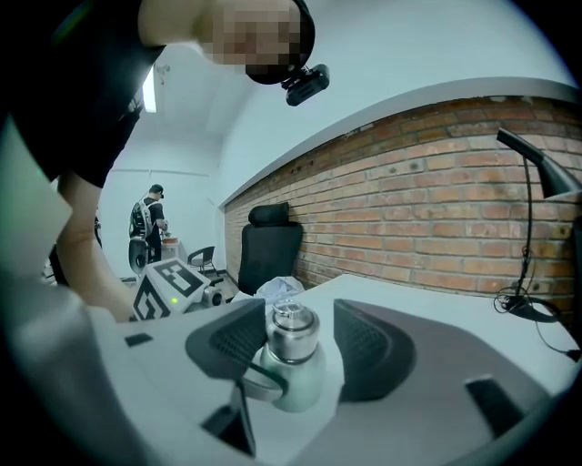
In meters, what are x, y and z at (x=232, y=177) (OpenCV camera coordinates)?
(-0.843, -0.728, 1.706)

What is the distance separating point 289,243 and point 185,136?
3409mm

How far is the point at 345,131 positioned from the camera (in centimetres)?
54.6

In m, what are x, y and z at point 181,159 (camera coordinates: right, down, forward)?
(-2.336, -1.485, 2.177)

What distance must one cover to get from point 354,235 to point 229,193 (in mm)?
1767

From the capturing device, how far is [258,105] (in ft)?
3.66

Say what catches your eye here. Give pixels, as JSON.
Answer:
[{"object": "lamp", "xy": [552, 177]}, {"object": "lid", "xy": [292, 332]}, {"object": "person", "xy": [150, 227]}]

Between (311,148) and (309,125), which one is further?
(311,148)

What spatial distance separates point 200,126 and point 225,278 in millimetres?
3298

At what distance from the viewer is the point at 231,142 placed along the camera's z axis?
189.9cm

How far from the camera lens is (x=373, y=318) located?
2.84 inches

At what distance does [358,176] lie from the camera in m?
0.57

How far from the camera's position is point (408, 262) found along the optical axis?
16.53 inches

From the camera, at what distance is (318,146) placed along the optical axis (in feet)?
2.43

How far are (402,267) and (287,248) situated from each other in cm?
61.5

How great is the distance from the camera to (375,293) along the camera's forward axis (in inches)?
16.13

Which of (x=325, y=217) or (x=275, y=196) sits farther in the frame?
(x=275, y=196)

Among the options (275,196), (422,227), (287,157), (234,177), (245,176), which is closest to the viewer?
(422,227)
